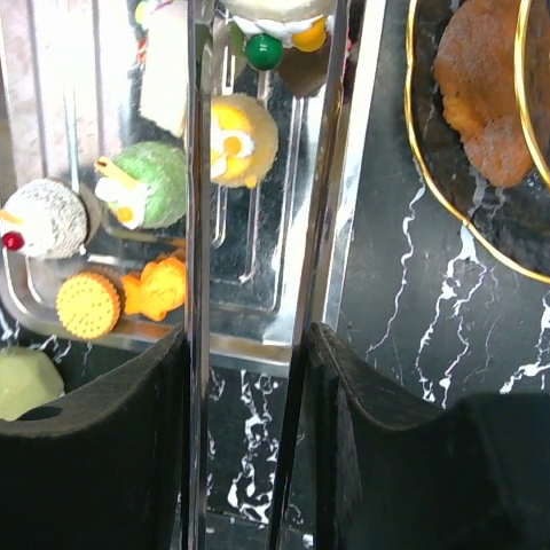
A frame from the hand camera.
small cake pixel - column 274, row 17
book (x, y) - No book visible.
